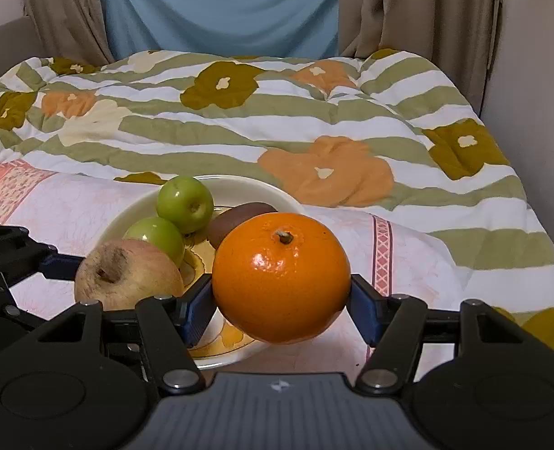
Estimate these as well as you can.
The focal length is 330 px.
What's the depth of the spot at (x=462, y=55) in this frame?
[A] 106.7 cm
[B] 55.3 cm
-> [A] 106.7 cm
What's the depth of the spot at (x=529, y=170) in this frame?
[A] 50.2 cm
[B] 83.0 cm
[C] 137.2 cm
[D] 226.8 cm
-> [B] 83.0 cm
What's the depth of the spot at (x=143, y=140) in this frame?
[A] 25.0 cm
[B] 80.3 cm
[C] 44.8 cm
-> [B] 80.3 cm
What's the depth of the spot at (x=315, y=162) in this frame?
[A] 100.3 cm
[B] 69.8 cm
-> [B] 69.8 cm
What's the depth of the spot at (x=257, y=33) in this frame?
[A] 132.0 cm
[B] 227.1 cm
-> [A] 132.0 cm
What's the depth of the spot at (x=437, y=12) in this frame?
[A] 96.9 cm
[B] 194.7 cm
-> [A] 96.9 cm
